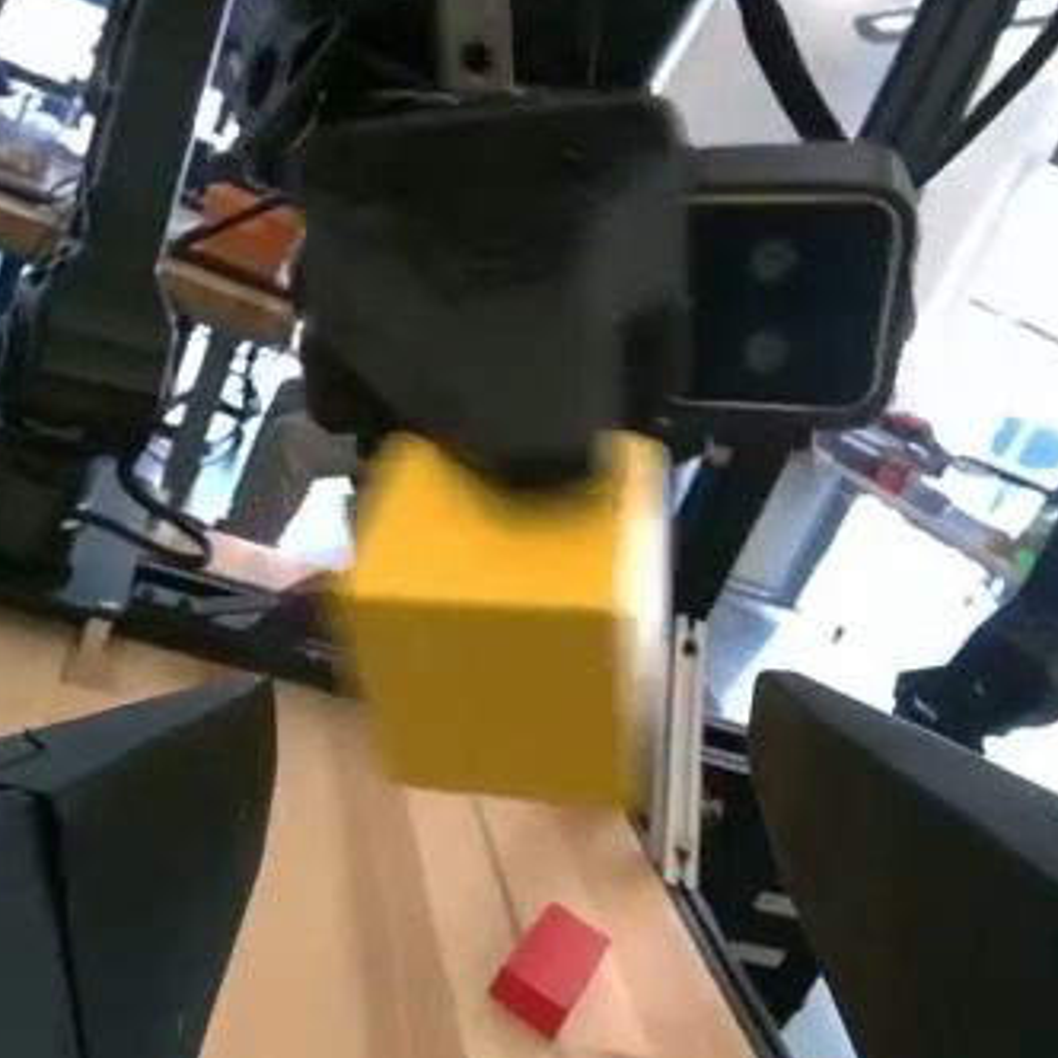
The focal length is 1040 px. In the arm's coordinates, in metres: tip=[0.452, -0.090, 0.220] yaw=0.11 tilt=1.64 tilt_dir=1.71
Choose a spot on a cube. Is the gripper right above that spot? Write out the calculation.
Cube: at (498, 613)
Where the gripper would land: (513, 722)
Offset right in the image ~ -0.008 m
Offset up in the image ~ -0.006 m, after correcting for the viewing angle (in raw pixels, the point is above the landing spot)
Image right, in the arm's axes = (cos(yaw), sin(yaw)) = (cos(0.11), sin(0.11)) = (0.994, 0.110)
Image up, in the arm's axes = (-sin(yaw), cos(yaw)) = (-0.110, 0.994)
Move = offset right * image right + offset up * image up = -0.008 * (0.994, 0.110) + (-0.006) * (-0.110, 0.994) = (-0.007, -0.007) m
Target = tip + move = (0.452, -0.090) + (-0.007, -0.007) = (0.445, -0.097) m
Distance to move = sqrt((-0.007)**2 + (-0.007)**2) = 0.010 m
Lined up (within 0.02 m)? 0.010 < 0.02, so yes
